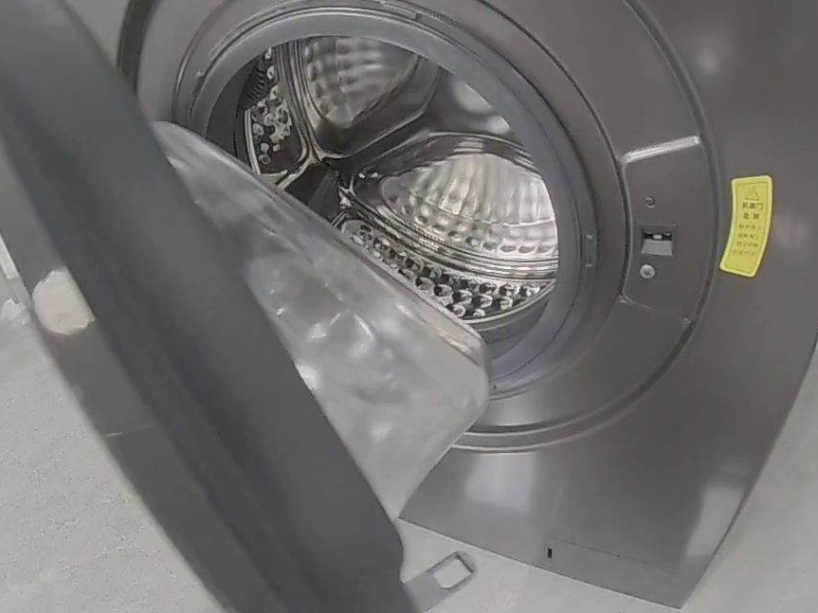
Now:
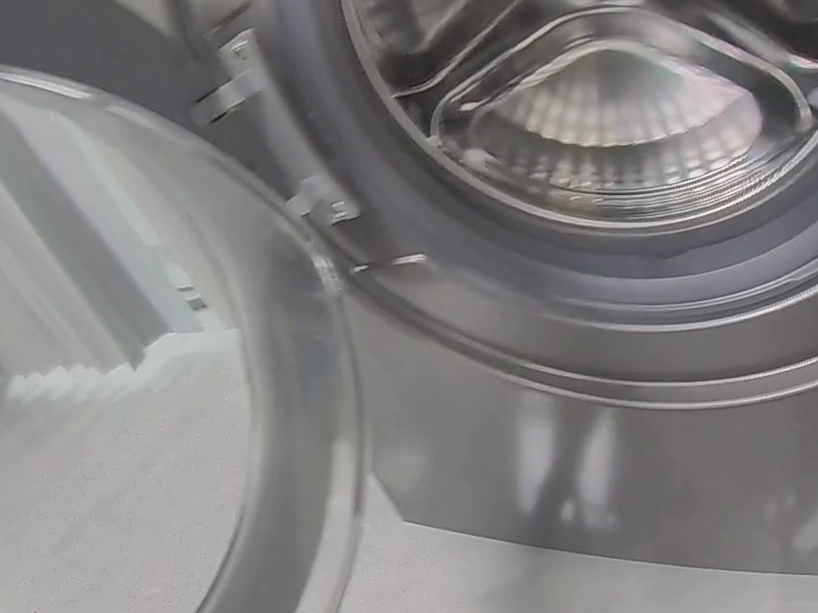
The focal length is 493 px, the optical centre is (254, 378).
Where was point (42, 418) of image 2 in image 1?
[30, 341]
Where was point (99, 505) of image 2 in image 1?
[73, 428]
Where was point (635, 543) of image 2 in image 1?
[426, 519]
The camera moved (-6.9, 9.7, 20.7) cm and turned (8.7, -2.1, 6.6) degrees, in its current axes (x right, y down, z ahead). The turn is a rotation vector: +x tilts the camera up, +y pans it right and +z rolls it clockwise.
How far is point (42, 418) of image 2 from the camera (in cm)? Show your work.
Same point in image 1: (30, 341)
Lens distortion: too large to triangulate
Estimated depth ≈ 176.4 cm
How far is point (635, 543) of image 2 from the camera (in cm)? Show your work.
Same point in image 1: (426, 519)
Lens distortion: too large to triangulate
Estimated depth ≈ 35.9 cm
